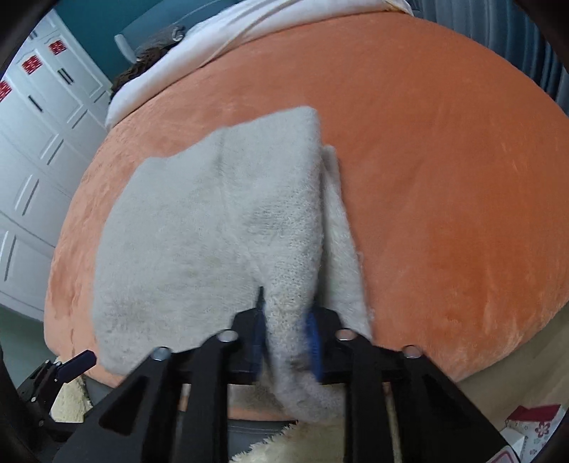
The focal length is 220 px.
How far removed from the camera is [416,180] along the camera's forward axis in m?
0.177

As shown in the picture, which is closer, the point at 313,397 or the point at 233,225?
the point at 313,397

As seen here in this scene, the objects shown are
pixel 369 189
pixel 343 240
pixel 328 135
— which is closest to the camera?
pixel 343 240

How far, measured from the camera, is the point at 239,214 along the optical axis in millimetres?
143

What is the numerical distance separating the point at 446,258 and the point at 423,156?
112mm

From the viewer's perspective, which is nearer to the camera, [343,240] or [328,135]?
[343,240]

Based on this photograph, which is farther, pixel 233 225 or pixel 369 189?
pixel 369 189

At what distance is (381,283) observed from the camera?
0.152 metres

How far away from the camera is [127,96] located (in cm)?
68.0

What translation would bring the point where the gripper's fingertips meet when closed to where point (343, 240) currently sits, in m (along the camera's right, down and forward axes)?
(0.033, -0.037, 0.001)

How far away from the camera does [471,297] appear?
0.401 ft

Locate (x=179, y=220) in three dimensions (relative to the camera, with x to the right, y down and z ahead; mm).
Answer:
(-89, -17, 168)

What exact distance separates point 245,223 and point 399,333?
0.131m

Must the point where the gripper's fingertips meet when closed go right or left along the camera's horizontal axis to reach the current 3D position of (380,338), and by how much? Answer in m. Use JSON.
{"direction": "right", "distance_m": 0.065}

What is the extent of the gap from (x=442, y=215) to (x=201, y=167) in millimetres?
221

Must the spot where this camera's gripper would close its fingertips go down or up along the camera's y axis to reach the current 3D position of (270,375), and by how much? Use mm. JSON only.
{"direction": "down", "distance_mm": 27}

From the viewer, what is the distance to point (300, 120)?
0.166m

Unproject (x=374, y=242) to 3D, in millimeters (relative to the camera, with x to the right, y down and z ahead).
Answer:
(70, 1, 167)

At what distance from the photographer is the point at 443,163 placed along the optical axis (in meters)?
0.176

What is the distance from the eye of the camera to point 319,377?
0.214ft

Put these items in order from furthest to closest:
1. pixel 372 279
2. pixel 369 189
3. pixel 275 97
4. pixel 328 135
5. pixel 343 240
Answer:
pixel 275 97
pixel 328 135
pixel 369 189
pixel 372 279
pixel 343 240

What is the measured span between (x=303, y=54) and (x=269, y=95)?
0.228 metres

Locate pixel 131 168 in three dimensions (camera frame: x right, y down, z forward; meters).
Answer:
(-0.356, -0.166, 0.394)

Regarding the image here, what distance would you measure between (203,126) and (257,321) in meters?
0.382

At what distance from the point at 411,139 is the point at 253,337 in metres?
0.246

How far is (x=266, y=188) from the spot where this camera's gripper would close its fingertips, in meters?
0.074

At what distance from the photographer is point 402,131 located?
208 mm
